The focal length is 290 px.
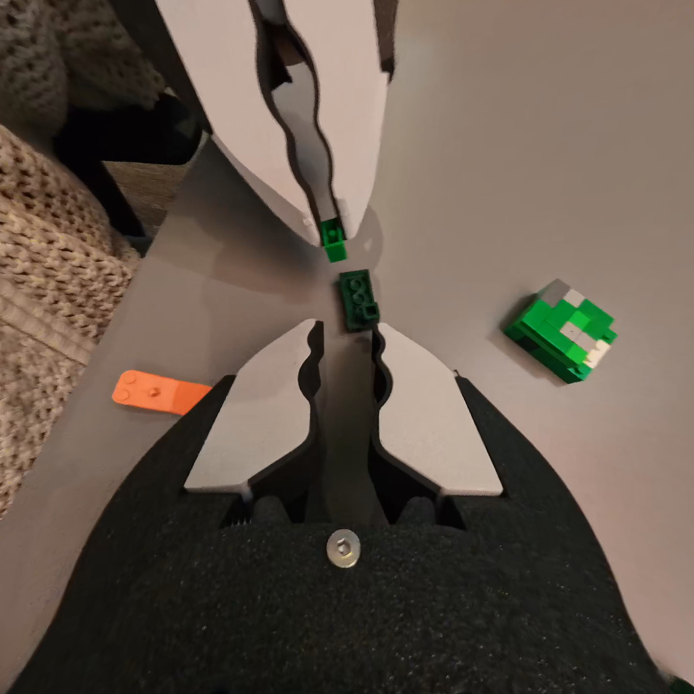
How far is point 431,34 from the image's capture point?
0.22 meters

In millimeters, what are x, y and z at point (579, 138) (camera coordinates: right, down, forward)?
(152, -137, 191)

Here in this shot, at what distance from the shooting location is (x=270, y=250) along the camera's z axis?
6.67 inches

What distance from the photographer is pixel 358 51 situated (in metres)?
0.09

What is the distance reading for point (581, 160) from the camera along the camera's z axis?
186mm

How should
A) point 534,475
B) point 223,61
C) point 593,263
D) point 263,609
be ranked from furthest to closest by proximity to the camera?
point 593,263, point 223,61, point 534,475, point 263,609

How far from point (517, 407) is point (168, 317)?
0.613 feet

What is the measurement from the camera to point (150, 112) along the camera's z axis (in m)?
0.26

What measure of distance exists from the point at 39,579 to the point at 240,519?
0.14 meters

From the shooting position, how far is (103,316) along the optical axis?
0.19 meters

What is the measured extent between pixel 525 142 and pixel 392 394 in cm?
20.8

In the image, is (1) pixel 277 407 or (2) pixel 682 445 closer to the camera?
(1) pixel 277 407

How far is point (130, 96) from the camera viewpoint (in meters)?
0.23

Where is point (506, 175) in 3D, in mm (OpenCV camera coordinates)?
(100, -108, 183)

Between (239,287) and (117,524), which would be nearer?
(117,524)

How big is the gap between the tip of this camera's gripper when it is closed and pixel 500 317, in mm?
84

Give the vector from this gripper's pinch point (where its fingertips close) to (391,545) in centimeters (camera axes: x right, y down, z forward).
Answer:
(0.7, 4.4, -9.4)

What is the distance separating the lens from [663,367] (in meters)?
0.15

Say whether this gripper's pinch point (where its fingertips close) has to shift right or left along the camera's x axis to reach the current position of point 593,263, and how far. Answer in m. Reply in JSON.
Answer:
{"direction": "right", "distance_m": 0.140}

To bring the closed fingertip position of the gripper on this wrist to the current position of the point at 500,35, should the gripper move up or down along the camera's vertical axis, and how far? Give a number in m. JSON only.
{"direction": "up", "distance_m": 0.225}

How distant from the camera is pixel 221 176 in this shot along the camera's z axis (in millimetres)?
184

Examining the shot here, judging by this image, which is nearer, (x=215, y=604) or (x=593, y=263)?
(x=215, y=604)

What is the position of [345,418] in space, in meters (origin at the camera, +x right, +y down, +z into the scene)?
(-0.001, 0.035, 0.142)

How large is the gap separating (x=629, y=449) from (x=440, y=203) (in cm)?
16.1

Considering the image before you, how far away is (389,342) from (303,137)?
16.7 centimetres

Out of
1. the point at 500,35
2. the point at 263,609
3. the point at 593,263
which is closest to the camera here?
the point at 263,609

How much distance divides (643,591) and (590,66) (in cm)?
32.0
